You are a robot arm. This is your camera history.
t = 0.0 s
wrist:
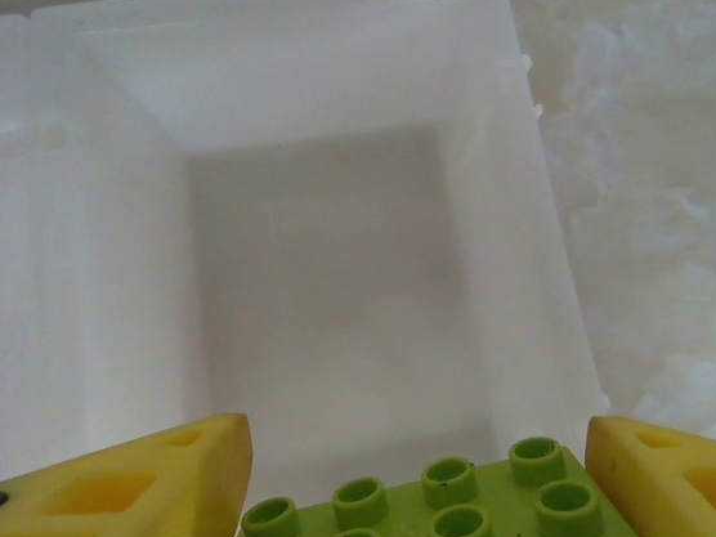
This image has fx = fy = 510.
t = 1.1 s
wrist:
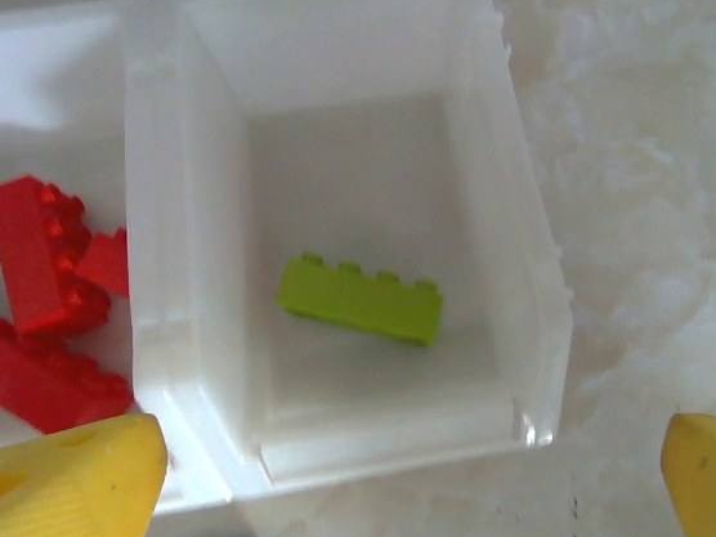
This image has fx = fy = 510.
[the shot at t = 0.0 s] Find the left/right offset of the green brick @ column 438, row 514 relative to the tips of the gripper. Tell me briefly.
3mm right, more or less.
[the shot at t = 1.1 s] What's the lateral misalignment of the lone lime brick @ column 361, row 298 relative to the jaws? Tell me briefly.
Maybe 20mm left.
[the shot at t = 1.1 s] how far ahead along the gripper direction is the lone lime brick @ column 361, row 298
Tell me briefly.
The lone lime brick @ column 361, row 298: 100mm.
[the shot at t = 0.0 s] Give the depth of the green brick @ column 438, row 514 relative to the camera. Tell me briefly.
Approximately 74mm.
